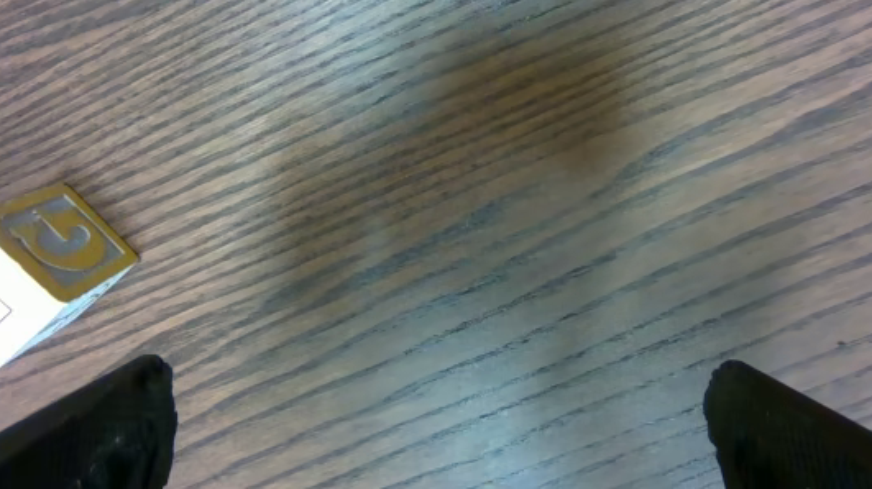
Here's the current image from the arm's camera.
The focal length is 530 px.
What movement along the gripper's own three axes takes its tips to the tan-and-white letter cube? Travel 9.9 centimeters to the left, 0.5 centimeters up and 3.5 centimeters forward.
